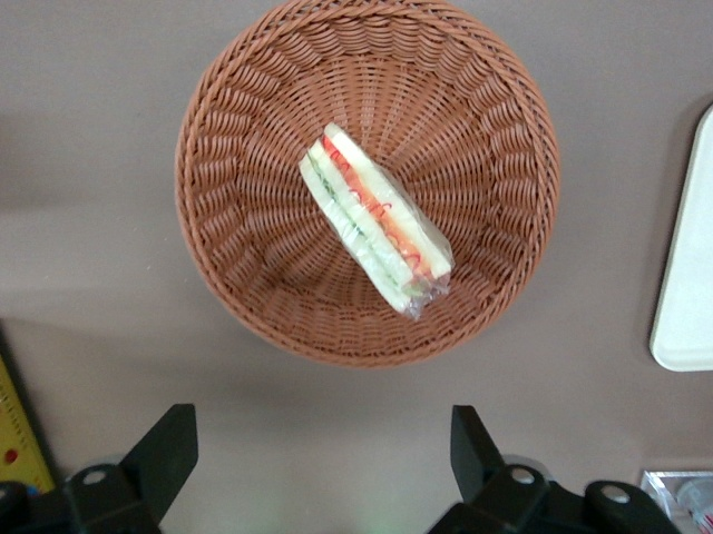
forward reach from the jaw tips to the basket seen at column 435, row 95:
7.9 inches
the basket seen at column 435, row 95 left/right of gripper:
Right
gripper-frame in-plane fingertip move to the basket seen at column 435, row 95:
2.8 inches to the right and 6.3 inches up
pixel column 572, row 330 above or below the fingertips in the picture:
Above
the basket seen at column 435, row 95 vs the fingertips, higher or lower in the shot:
Higher
